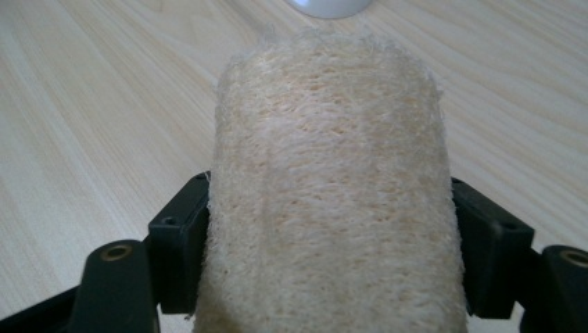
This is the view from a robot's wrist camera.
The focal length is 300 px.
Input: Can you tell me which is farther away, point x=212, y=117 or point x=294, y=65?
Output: point x=212, y=117
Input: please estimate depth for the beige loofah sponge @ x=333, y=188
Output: 6.3 centimetres
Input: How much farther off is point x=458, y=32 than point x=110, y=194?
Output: 4.3 centimetres
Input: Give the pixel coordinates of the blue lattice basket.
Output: no blue lattice basket in this image
